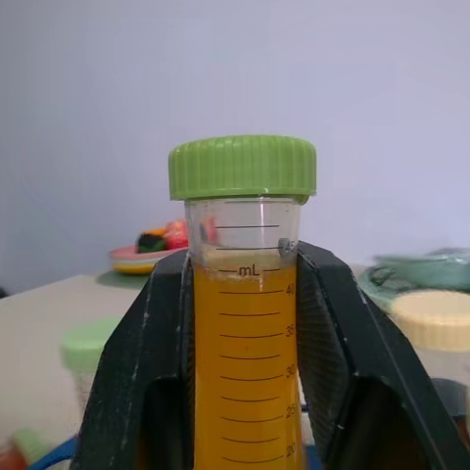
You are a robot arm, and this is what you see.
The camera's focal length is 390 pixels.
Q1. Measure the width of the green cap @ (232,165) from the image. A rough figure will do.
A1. 1 cm

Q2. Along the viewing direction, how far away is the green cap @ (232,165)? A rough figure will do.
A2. 7 cm

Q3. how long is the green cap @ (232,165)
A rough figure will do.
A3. 3 cm

